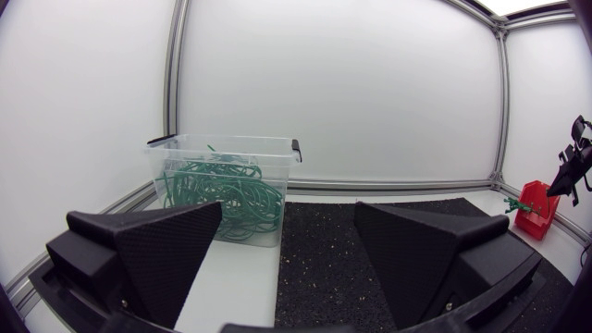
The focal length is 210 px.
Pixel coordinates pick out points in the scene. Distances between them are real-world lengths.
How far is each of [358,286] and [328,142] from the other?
0.440 m

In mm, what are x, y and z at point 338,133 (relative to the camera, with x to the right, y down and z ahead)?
(153, -52, 617)

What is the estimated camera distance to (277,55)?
22.50 inches

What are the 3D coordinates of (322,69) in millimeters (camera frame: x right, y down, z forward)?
(103, -238, 578)

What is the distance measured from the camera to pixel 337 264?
292 millimetres

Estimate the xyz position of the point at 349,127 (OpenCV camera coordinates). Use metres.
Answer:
(0.187, -0.072, 0.612)

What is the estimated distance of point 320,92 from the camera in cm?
59.2

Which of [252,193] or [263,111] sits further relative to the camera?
[263,111]

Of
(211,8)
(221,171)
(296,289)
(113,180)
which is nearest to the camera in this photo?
(296,289)

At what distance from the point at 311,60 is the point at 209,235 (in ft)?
1.906

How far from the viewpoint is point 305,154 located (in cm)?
63.1

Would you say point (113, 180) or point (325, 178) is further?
point (325, 178)

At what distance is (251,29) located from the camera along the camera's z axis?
1.816 feet

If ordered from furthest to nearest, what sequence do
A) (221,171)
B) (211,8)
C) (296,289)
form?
(211,8)
(221,171)
(296,289)

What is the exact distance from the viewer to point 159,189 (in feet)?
1.081

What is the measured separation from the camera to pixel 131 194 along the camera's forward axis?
40.6cm

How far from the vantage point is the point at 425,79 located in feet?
1.868

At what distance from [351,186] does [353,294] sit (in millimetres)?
399

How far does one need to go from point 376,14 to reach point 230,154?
62.3 centimetres

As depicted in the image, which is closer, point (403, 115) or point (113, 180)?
point (113, 180)

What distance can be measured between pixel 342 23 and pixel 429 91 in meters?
0.369

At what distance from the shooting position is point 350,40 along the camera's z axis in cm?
55.4

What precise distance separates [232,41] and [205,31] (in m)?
0.103
